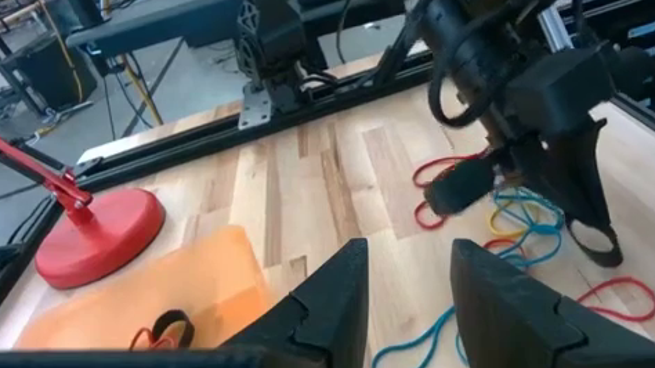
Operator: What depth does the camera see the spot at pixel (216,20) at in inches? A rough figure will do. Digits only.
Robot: 38
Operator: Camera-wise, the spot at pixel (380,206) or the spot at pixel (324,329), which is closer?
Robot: spot at pixel (324,329)
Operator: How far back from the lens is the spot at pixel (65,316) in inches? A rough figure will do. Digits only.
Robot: 16
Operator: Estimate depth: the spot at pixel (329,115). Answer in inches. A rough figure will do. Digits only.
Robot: 26
